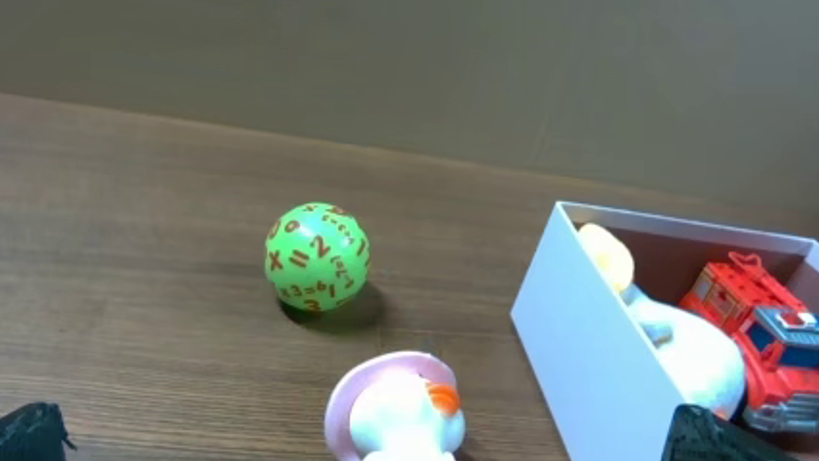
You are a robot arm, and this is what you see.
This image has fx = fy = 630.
- TCP to the red toy truck along tool axis: 21 centimeters
- fingertips → the green ball: 26 centimeters
- left/right shift for the red toy truck: Right: 23 centimeters
